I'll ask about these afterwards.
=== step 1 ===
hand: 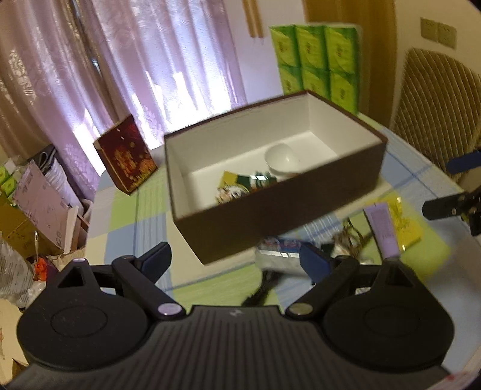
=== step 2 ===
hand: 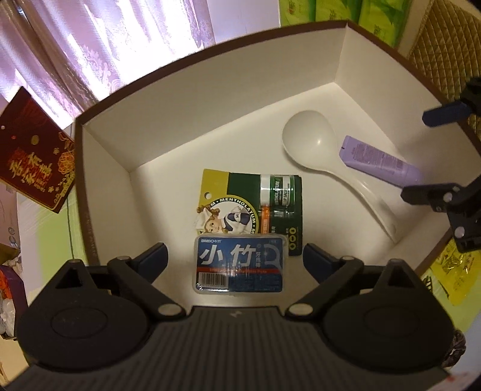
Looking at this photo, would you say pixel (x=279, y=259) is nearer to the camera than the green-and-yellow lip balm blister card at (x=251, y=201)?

yes

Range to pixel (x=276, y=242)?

19.2 centimeters

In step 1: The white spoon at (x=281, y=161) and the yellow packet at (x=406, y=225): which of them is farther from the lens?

the white spoon

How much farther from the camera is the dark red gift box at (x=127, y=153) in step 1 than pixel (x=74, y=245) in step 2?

21.9 centimeters

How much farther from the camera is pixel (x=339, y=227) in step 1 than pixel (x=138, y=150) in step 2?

8.8 centimeters

